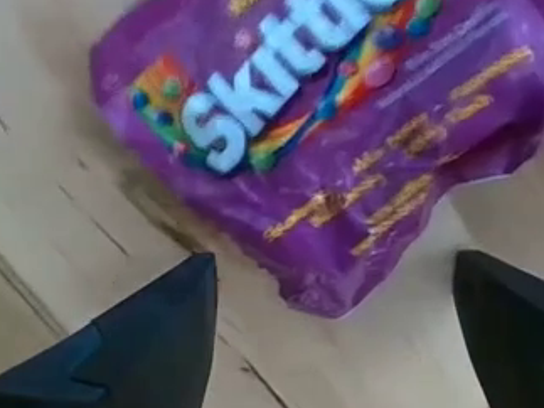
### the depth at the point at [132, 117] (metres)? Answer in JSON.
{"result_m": 0.106}

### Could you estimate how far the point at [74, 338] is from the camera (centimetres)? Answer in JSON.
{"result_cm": 7.0}

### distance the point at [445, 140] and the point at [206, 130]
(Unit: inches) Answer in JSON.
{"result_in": 1.7}

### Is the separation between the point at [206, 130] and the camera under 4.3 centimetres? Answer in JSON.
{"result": false}

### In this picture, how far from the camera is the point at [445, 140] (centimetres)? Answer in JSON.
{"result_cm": 9.2}

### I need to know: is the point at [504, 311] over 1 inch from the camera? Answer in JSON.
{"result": true}

